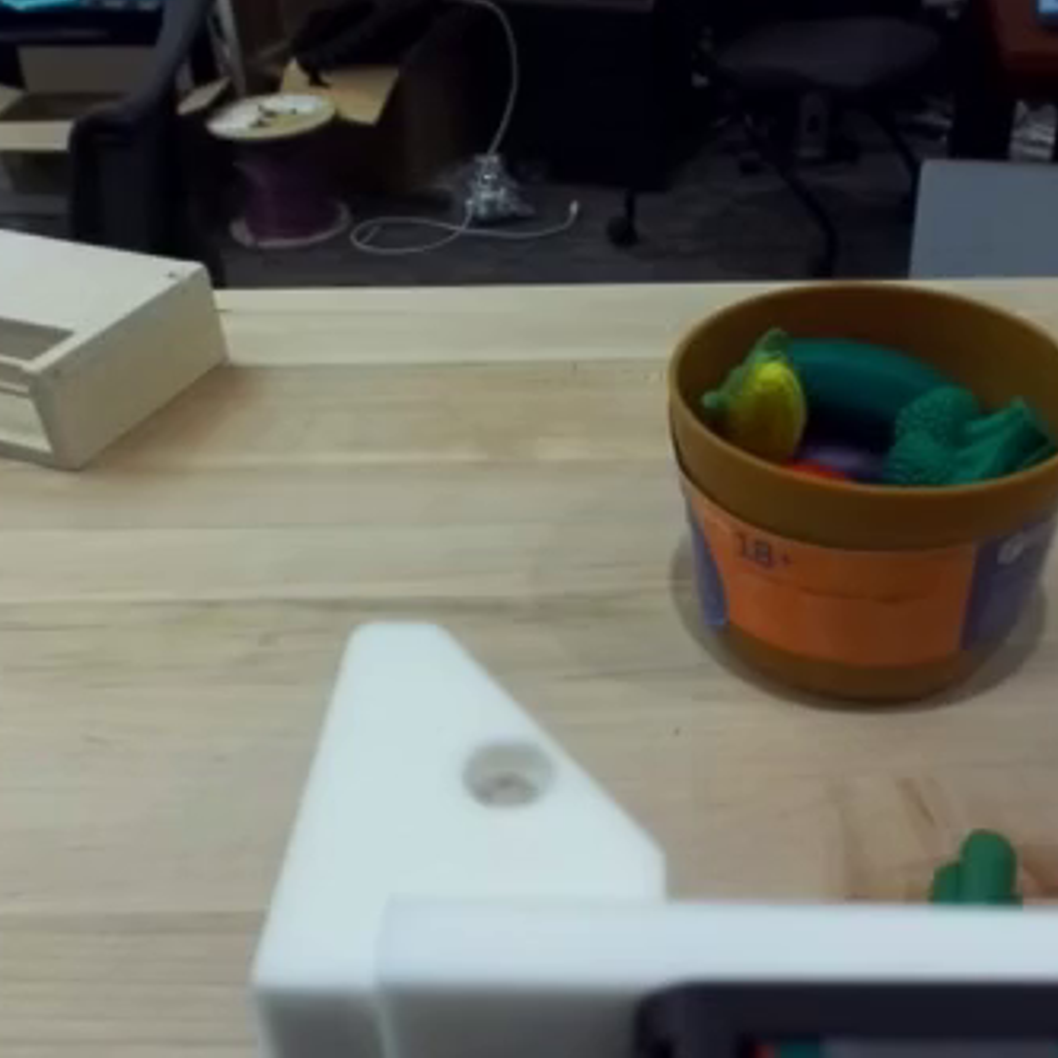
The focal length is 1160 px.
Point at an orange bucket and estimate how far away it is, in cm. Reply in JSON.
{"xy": [874, 562], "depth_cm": 35.0}
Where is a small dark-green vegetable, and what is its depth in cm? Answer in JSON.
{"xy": [976, 865], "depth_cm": 31.6}
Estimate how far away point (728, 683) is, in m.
0.411
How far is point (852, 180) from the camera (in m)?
3.129
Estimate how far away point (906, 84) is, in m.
2.533
